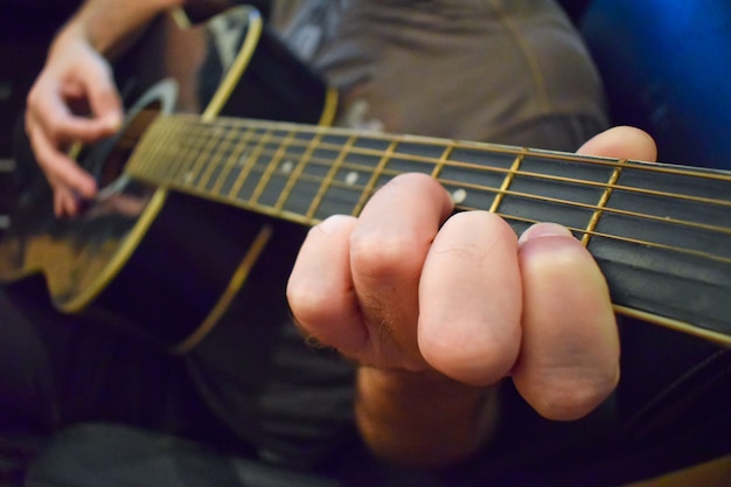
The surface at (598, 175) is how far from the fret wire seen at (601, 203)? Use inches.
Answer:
0.4
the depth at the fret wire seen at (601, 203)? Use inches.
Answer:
11.2
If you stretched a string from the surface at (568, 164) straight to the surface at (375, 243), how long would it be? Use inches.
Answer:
2.8
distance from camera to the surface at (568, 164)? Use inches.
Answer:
11.7
